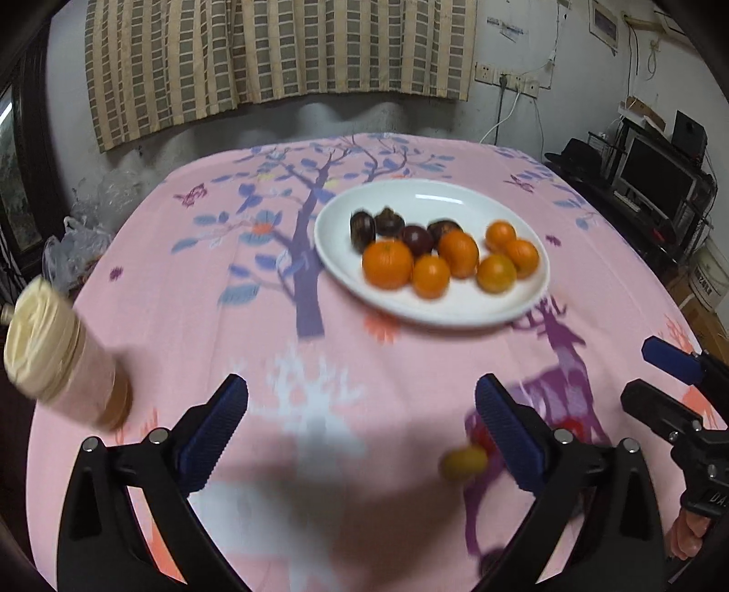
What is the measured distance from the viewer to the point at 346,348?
21.7cm

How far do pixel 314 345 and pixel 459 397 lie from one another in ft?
0.39

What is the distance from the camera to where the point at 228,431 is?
8.9cm

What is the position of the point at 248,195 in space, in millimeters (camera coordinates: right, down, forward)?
(-170, -159, 381)

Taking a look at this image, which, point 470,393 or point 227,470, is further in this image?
point 470,393

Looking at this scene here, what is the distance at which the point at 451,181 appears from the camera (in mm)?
431

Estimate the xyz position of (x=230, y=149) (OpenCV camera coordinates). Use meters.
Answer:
(-0.491, -0.569, 0.867)

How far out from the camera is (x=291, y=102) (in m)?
0.80

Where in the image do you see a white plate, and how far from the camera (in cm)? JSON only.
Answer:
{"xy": [455, 201], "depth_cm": 35.6}

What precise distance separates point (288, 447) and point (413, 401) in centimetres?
9.3

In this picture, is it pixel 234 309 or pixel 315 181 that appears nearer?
pixel 234 309

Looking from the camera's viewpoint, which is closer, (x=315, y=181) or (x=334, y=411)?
(x=334, y=411)

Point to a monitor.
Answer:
(656, 173)

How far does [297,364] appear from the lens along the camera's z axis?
0.680 feet

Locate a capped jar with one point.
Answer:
(54, 360)

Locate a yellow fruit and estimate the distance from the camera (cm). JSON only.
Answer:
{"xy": [463, 462], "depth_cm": 14.1}

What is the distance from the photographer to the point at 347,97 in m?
0.82

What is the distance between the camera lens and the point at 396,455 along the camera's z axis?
16.3 centimetres

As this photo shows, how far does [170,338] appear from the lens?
0.701 feet

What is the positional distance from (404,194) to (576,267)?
0.26m

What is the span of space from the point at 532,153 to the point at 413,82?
0.73 meters
